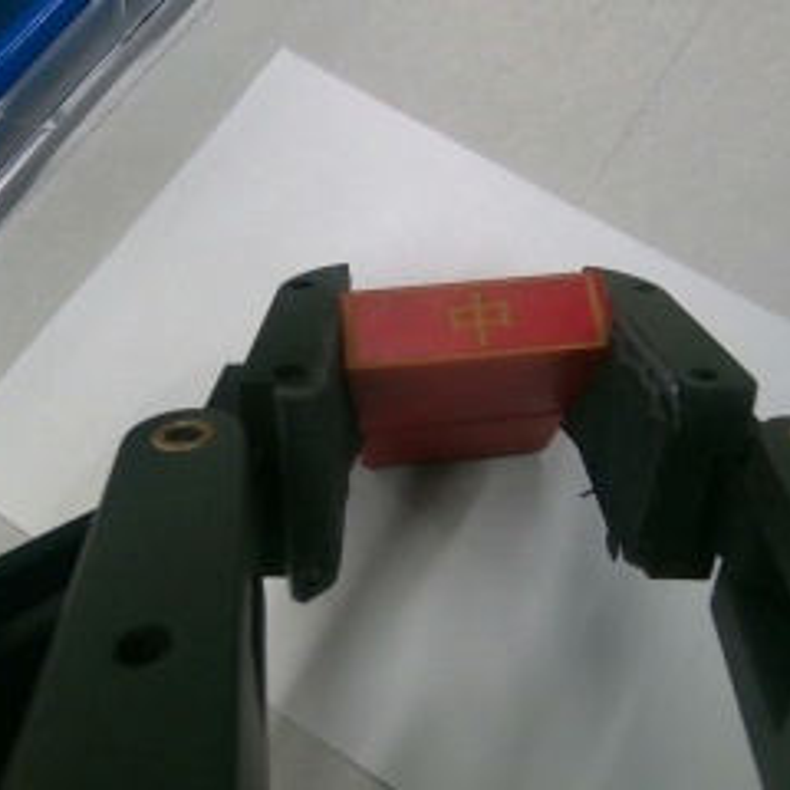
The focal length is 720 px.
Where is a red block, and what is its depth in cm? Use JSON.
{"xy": [475, 353], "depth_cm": 7.8}
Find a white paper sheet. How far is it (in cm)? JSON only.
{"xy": [495, 666], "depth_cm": 11.5}
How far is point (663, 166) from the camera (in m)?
0.144
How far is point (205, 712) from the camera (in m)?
0.048
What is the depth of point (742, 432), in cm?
7.6
